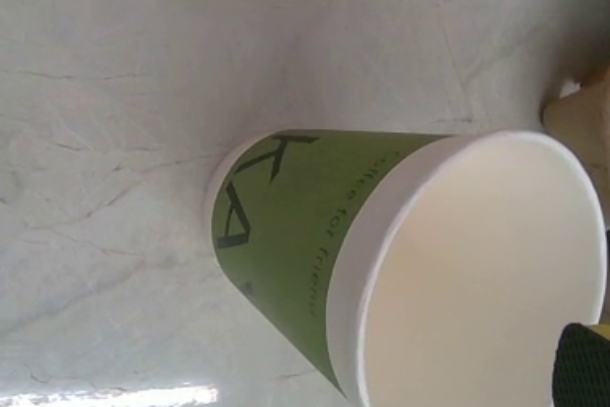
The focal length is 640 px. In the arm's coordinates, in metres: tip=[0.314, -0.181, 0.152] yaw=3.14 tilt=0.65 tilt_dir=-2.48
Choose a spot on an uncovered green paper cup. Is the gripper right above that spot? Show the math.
Uncovered green paper cup: at (410, 280)
Spot straight below the gripper: (33, 201)
Offset right in the image ~ 0.106 m
Offset up in the image ~ -0.028 m
Image right, in the arm's axes = (cos(yaw), sin(yaw)) = (cos(3.14), sin(3.14)) = (-1.000, 0.002)
Image up, in the arm's axes = (-sin(yaw), cos(yaw)) = (-0.002, -1.000)
Move = offset right * image right + offset up * image up = 0.106 * (-1.000, 0.002) + (-0.028) * (-0.002, -1.000) = (-0.106, 0.028) m
Goal = tip + move = (0.314, -0.181) + (-0.106, 0.028) = (0.208, -0.153) m
Distance to move = sqrt((-0.106)**2 + 0.028**2) = 0.110 m
Lined up (within 0.02 m)? 0.110 >= 0.02, so no
